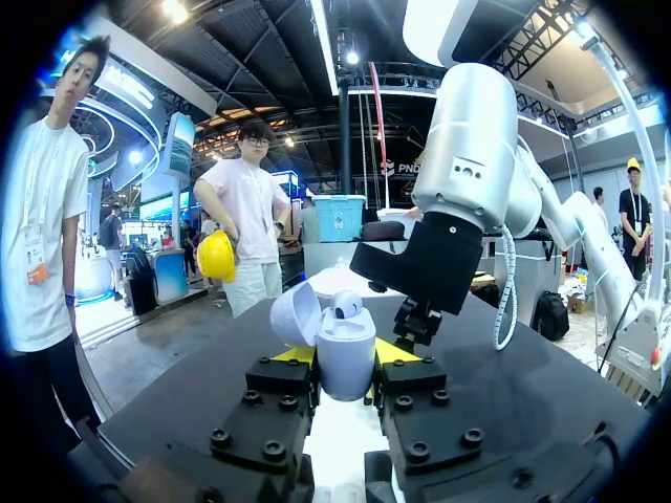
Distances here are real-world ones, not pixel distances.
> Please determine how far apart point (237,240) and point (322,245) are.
The distance is about 0.57 metres.
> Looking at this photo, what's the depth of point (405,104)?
3.70 metres from the camera.
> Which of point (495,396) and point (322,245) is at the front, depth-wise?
I'd say point (495,396).
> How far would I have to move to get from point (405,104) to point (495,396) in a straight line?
Roughly 4.98 metres in a straight line.
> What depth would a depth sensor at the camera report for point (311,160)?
About 5.95 metres from the camera.
